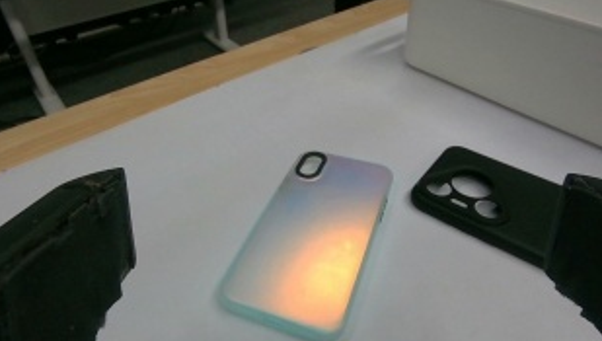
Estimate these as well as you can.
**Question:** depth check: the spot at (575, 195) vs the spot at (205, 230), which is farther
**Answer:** The spot at (205, 230).

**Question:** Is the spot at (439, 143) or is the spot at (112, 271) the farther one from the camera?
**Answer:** The spot at (439, 143).

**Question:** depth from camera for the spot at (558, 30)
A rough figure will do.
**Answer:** 321 mm.

